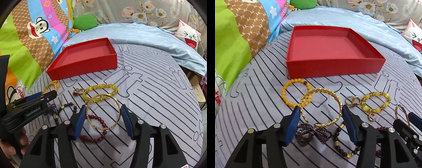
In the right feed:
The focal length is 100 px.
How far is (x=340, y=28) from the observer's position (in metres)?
0.341

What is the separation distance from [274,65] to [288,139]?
206mm

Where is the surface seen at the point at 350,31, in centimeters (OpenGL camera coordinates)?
(13.6, 22.7, -35.0)

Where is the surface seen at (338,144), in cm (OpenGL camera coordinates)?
(3.1, -9.6, -12.5)

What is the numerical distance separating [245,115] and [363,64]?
27.6cm

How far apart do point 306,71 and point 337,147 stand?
15.1cm

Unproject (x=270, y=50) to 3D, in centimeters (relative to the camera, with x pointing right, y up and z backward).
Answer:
(-16.0, 11.3, -27.6)

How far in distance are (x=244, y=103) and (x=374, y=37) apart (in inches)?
22.09

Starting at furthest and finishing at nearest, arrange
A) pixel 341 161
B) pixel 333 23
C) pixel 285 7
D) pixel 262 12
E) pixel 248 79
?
pixel 285 7
pixel 333 23
pixel 262 12
pixel 248 79
pixel 341 161

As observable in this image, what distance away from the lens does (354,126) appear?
0.244 feet

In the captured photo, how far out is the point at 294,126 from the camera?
0.091 metres

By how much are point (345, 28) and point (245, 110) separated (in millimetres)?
436

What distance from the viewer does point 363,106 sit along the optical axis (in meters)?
0.166

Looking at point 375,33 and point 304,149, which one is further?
point 375,33

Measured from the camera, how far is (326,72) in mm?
201

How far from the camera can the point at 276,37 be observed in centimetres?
35.1

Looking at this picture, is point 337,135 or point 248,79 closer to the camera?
point 337,135

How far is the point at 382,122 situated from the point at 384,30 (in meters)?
0.815

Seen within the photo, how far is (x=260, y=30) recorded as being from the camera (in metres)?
0.253

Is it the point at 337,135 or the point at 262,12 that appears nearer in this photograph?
the point at 337,135

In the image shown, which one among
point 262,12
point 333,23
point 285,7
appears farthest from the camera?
point 285,7

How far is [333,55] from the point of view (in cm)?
27.2

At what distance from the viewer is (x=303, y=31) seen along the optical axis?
33.3 cm
